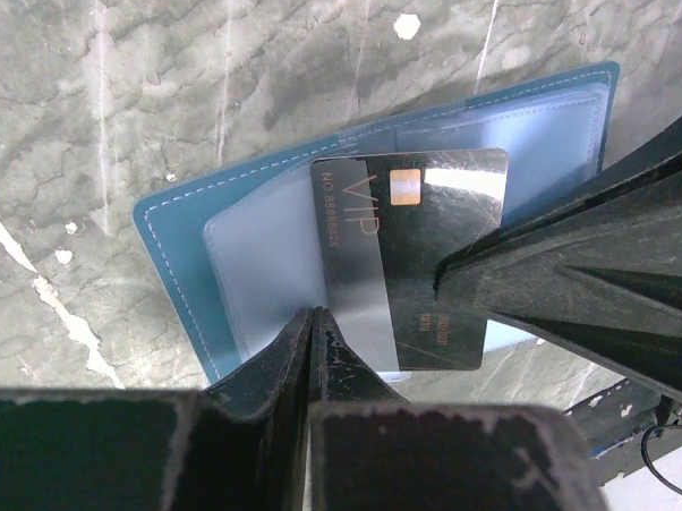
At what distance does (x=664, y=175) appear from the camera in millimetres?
113

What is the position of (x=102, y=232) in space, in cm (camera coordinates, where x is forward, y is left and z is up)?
(11.8, 6.4, 0.6)

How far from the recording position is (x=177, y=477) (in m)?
0.029

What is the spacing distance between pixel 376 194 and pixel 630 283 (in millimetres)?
72

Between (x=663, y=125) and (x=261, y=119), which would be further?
(x=663, y=125)

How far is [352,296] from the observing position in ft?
0.475

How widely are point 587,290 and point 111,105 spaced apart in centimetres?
13.3

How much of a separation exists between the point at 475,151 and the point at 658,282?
59 millimetres

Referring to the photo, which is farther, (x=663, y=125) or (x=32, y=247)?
(x=663, y=125)

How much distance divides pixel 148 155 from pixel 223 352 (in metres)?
0.068

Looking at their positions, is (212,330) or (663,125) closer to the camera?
(212,330)

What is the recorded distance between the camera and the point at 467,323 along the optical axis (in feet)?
0.488

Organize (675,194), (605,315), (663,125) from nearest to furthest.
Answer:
(675,194) → (605,315) → (663,125)

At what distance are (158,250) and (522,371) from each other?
0.184m

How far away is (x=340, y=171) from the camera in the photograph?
124 millimetres

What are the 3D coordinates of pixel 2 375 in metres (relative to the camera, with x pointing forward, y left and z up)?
(0.126, 0.099, -0.035)

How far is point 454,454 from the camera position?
3.1 centimetres

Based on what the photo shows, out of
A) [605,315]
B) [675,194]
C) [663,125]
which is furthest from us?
[663,125]

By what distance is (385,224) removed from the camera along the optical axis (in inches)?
5.18

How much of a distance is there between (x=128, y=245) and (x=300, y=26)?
0.243 ft

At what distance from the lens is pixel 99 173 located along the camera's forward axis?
11.1 cm

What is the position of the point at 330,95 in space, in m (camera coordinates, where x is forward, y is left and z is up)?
(0.123, 0.003, 0.044)

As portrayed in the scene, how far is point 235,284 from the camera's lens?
13.6 cm
